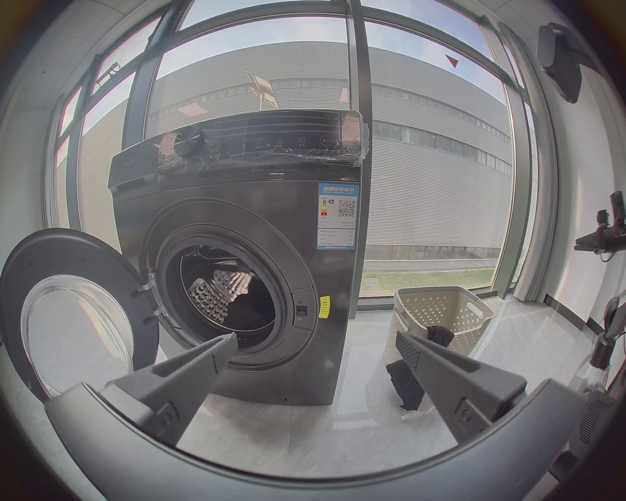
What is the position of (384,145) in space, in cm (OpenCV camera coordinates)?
(39.4, -57.2, 79.7)

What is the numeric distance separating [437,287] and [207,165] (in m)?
0.881

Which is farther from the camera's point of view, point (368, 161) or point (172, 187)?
point (368, 161)

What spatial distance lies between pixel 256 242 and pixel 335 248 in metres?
0.141

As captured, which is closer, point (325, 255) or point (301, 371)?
point (325, 255)

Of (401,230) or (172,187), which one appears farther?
(401,230)

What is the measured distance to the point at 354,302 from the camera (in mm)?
932

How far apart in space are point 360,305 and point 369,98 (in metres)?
1.159

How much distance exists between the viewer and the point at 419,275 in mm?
1045

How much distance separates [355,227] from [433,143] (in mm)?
1018

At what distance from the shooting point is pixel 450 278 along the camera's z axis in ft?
3.472

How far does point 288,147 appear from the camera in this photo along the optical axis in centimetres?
23.3

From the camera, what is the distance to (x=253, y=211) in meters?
0.271

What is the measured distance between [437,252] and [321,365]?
106.2 cm

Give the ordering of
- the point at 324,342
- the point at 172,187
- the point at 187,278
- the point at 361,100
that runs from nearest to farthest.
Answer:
the point at 172,187, the point at 324,342, the point at 187,278, the point at 361,100

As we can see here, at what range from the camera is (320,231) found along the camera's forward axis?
28.2 centimetres

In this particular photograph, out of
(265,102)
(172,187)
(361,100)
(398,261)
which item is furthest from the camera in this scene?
(398,261)

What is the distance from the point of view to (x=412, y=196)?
881 mm

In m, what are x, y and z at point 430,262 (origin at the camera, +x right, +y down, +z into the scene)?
(0.810, 0.084, 1.014)

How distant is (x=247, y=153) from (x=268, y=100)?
0.823m

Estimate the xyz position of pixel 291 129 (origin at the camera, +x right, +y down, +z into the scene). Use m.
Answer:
(-0.032, -0.189, 0.228)

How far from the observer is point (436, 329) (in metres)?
0.393

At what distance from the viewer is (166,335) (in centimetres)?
37.6
